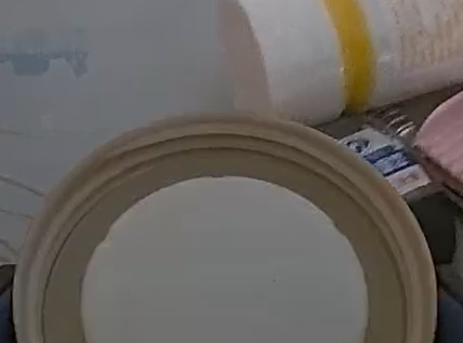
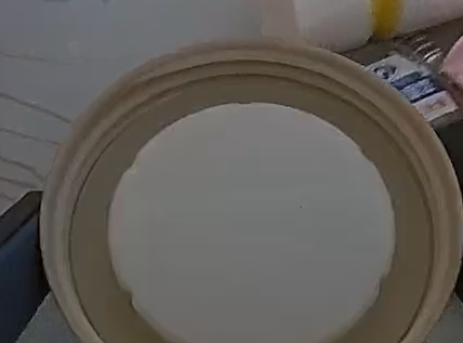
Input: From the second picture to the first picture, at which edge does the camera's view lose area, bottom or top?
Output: Bottom.
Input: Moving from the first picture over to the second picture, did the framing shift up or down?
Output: Down.
